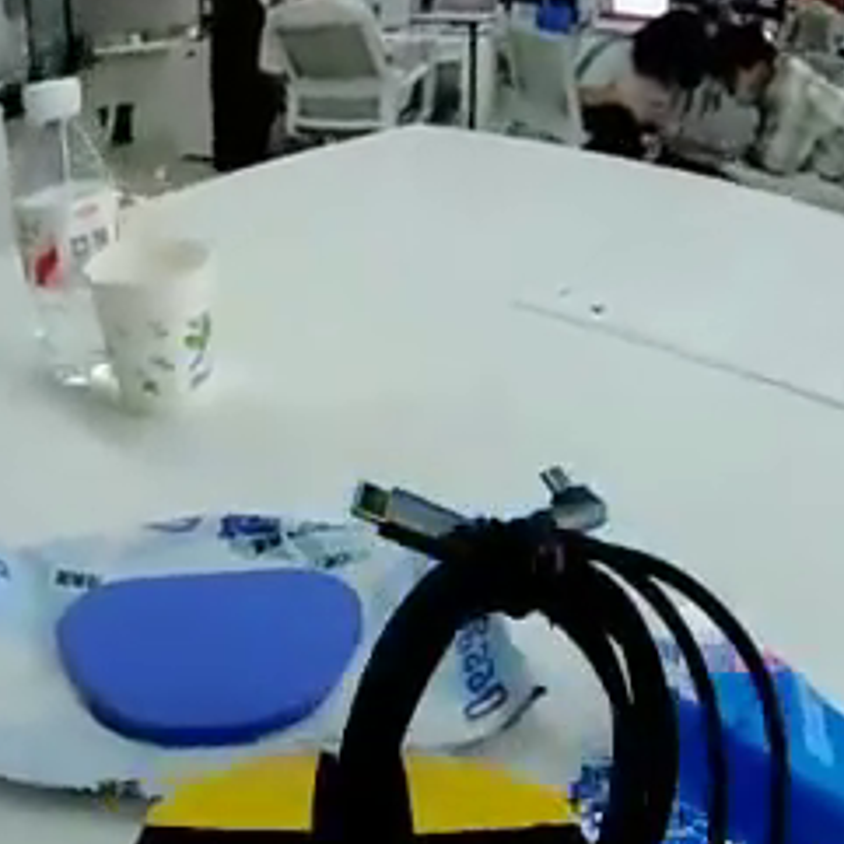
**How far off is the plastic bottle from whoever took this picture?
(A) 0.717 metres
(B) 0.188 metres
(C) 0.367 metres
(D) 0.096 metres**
C

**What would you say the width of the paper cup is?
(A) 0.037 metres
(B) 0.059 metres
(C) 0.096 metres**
B

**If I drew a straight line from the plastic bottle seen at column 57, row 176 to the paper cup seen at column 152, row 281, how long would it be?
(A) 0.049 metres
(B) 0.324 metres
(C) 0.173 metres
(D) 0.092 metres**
D

